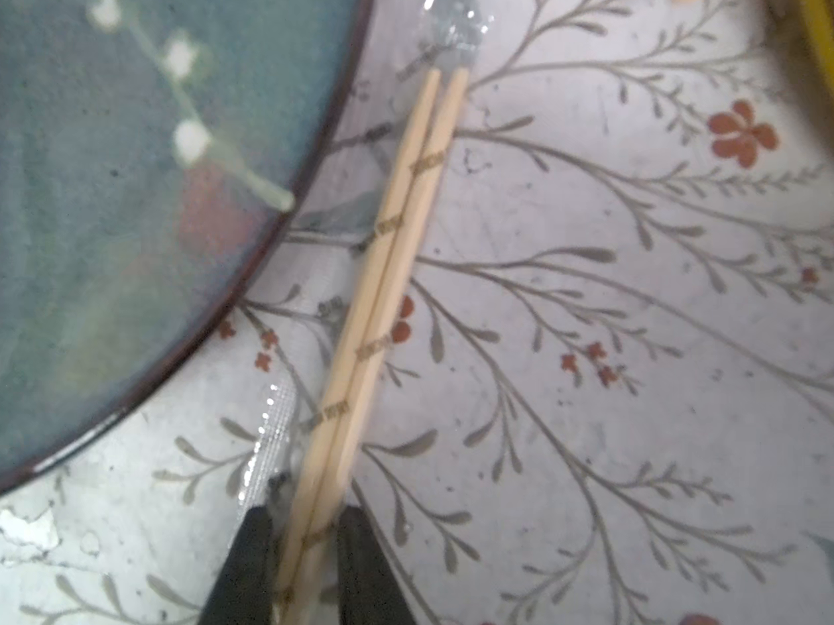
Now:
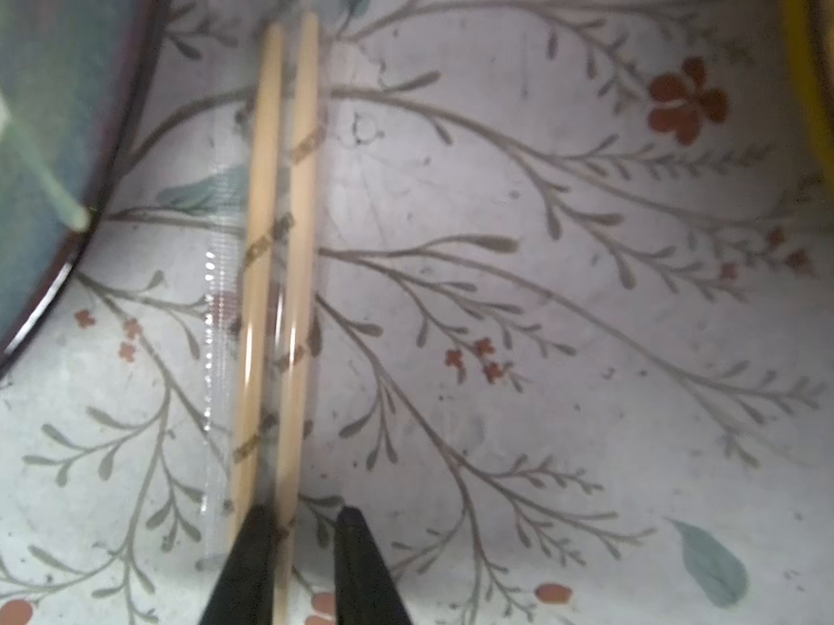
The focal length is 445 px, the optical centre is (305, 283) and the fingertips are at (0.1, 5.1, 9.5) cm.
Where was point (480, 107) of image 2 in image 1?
[570, 142]
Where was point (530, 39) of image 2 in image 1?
[604, 90]
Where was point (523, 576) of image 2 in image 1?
[665, 605]
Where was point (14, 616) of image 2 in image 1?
out of view
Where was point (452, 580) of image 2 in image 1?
[590, 612]
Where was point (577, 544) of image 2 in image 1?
[716, 565]
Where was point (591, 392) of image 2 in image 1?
[703, 395]
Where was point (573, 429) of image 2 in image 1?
[692, 434]
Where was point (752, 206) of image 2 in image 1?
[816, 217]
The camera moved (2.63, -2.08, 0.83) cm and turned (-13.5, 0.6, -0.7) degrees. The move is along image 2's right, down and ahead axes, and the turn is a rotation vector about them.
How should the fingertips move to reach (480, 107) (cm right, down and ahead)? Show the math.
Match in image 1: (570, 142)
Lens distortion: small
Without the rotation = (570, 142) rotated by (13.5, -0.6, 0.7) degrees = (595, 20)
Shift in x = 595 - 480 = 115 px
Pixels from centre = 595 - 305 = 290 px
Depth = (focal length * move right - pixels from centre * move ahead) / shift = (445 * 2.63 - 290 * 0.83) / 115 = (1170.35 - 240.7) / 115 = 929.65 / 115 = 8.1 cm
Right of the camera ≈ 3.2 cm
Down from the camera ≈ -3.0 cm
Offset = (right, down, depth) - fingertips = (3.2, -3.0, 8.1) - (0.1, 5.1, 9.5) = (3.1, -8.1, -1.4) cm
Would closing now pinch that exact spot? no
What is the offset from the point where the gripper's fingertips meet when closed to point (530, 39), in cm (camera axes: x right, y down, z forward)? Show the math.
Match in image 1: (604, 90)
Lens distortion: small
Without the rotation = (604, 90) rotated by (13.5, -0.6, 0.7) degrees = (644, -45)
Shift in x = 644 - 530 = 114 px
Pixels from centre = 644 - 305 = 339 px
Depth = (focal length * move right - pixels from centre * move ahead) / shift = (445 * 2.63 - 339 * 0.83) / 114 = (1170.35 - 281.37) / 114 = 888.98 / 114 = 7.8 cm
Right of the camera ≈ 3.9 cm
Down from the camera ≈ -4.0 cm
Offset = (right, down, depth) - fingertips = (3.9, -4.0, 7.8) - (0.1, 5.1, 9.5) = (3.8, -9.1, -1.7) cm
Would closing now pinch that exact spot? no
